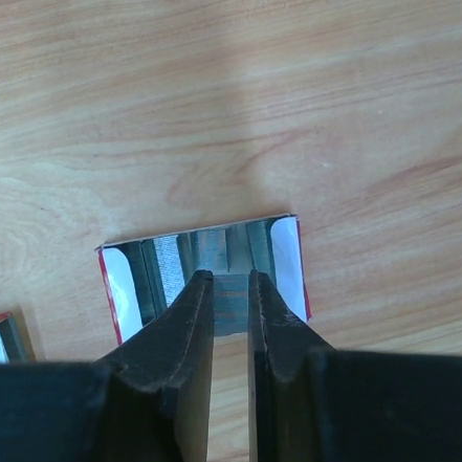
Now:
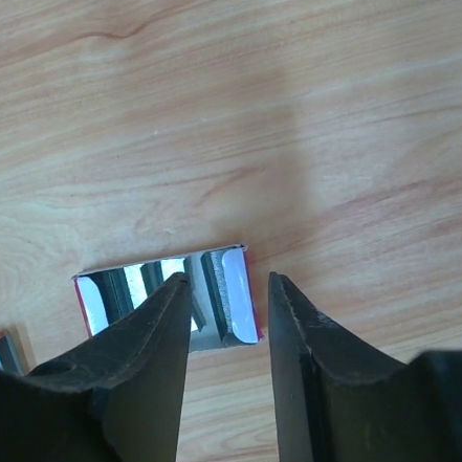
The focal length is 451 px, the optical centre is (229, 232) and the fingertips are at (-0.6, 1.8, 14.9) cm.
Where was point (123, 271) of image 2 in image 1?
[153, 243]
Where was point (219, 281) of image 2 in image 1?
[267, 254]
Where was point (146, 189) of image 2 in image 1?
[183, 150]
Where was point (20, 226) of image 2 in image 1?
[31, 190]
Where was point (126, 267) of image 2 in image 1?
[157, 238]
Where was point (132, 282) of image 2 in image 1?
[164, 255]
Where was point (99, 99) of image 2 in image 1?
[134, 44]
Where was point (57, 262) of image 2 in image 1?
[74, 232]
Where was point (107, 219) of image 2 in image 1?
[136, 184]
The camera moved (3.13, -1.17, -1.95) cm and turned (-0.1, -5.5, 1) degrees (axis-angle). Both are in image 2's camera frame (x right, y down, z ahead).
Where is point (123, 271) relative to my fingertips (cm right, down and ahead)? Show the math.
Same point in image 1: (153, 243)
Lens distortion: small
Without the rotation = (153, 243) rotated by (0.1, 5.5, -1) degrees = (197, 243)
Shift in x = 197 - 123 = 74 px
Pixels from centre = 197 - 229 = -32 px
Depth = (focal length * move right - pixels from centre * move ahead) / shift = (451 * 3.13 - (-32) * (-1.95)) / 74 = (1411.63 - 62.4) / 74 = 1349.23 / 74 = 18.2 cm
Right of the camera = (x - centre x) * depth / focal length = (123 - 229) * 18.2 / 451 = -4.3 cm
Down from the camera = (y - centre y) * depth / focal length = (271 - 232) * 18.2 / 451 = 1.6 cm
From the fingertips = (right, down, depth) - fingertips = (-4.3, 1.6, 18.2) - (-0.6, 1.8, 14.9) = (-3.7, -0.2, 3.3) cm
Is that point where the fingertips would close? no
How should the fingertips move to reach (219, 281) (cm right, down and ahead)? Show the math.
Same point in image 1: (267, 254)
Lens distortion: small
Without the rotation = (267, 254) rotated by (0.1, 5.5, -1) degrees = (311, 252)
Shift in x = 311 - 219 = 92 px
Pixels from centre = 311 - 229 = 82 px
Depth = (focal length * move right - pixels from centre * move ahead) / shift = (451 * 3.13 - 82 * (-1.95)) / 92 = (1411.63 - (-159.9)) / 92 = 1571.53 / 92 = 17.1 cm
Right of the camera = (x - centre x) * depth / focal length = (219 - 229) * 17.1 / 451 = -0.4 cm
Down from the camera = (y - centre y) * depth / focal length = (281 - 232) * 17.1 / 451 = 1.9 cm
From the fingertips = (right, down, depth) - fingertips = (-0.4, 1.9, 17.1) - (-0.6, 1.8, 14.9) = (0.2, 0.1, 2.2) cm
Is that point where the fingertips would close? maybe
